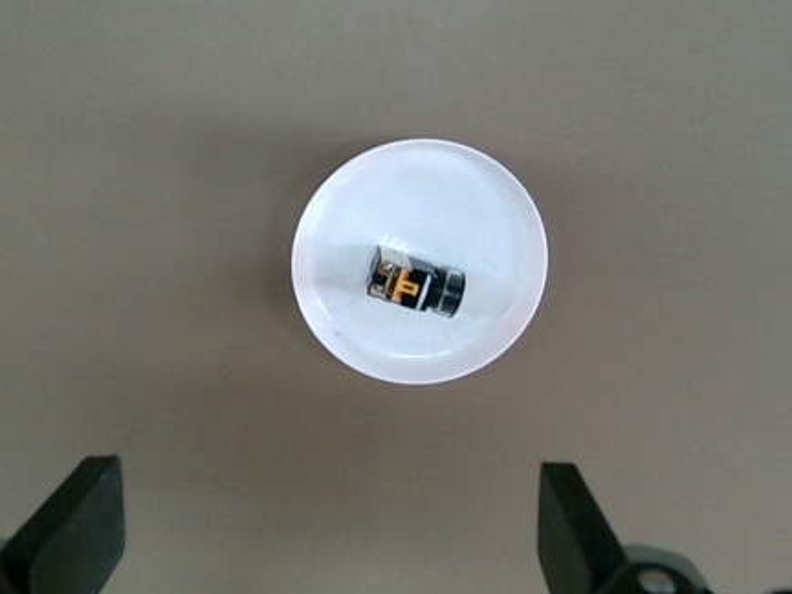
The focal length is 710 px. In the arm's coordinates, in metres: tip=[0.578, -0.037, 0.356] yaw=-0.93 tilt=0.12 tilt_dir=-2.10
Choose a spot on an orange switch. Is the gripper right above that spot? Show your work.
Orange switch: at (415, 285)
Going straight down, the gripper lands at: (341, 196)
Gap right in the picture ≈ 0.050 m
Gap up in the picture ≈ -0.058 m
Picture right, in the arm's axes = (cos(yaw), sin(yaw)) = (cos(-0.93), sin(-0.93)) = (0.598, -0.802)
Picture up, in the arm's axes = (-sin(yaw), cos(yaw)) = (0.802, 0.598)
Move = gap right × picture right + gap up × picture up = 0.050 × (0.598, -0.802) + (-0.058) × (0.802, 0.598) = (-0.017, -0.075) m
New position = tip + move = (0.578, -0.037) + (-0.017, -0.075) = (0.561, -0.112) m
Distance to move = √((-0.017)² + (-0.075)²) = 0.077 m
Lined up (within 0.02 m)? 0.077 ≥ 0.02, so no
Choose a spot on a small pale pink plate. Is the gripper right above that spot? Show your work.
Small pale pink plate: at (426, 184)
Going straight down, the gripper lands at: (341, 196)
Gap right in the picture ≈ 0.060 m
Gap up in the picture ≈ 0.007 m
Picture right, in the arm's axes = (cos(yaw), sin(yaw)) = (cos(-0.93), sin(-0.93)) = (0.598, -0.802)
Picture up, in the arm's axes = (-sin(yaw), cos(yaw)) = (0.802, 0.598)
Move = gap right × picture right + gap up × picture up = 0.060 × (0.598, -0.802) + 0.007 × (0.802, 0.598) = (0.041, -0.044) m
New position = tip + move = (0.578, -0.037) + (0.041, -0.044) = (0.619, -0.081) m
Distance to move = √(0.041² + (-0.044)²) = 0.060 m
Lined up (within 0.02 m)? 0.060 ≥ 0.02, so no
